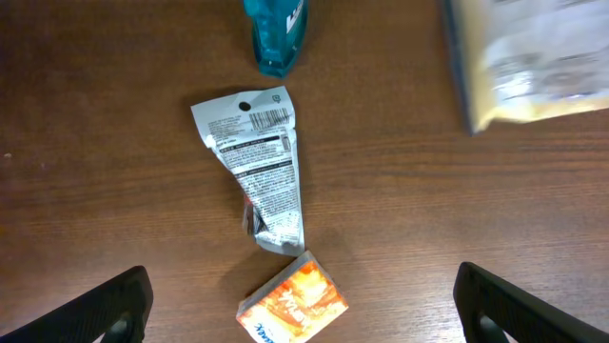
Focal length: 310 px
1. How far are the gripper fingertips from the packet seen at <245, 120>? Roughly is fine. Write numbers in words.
seventeen centimetres
